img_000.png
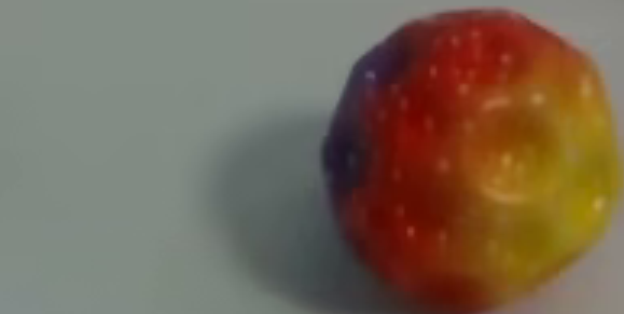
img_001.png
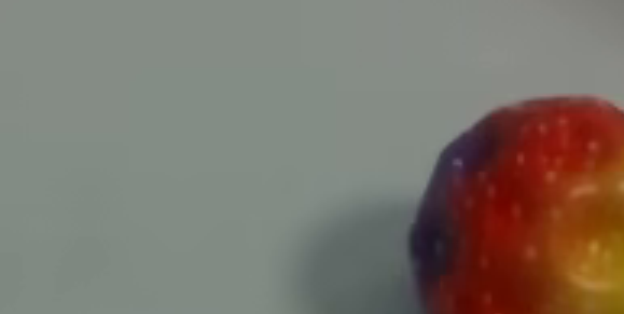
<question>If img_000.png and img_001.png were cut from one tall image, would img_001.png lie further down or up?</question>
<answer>up</answer>
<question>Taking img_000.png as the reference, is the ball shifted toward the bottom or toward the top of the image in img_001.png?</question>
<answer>toward the bottom</answer>
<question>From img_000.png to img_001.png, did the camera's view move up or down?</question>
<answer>up</answer>
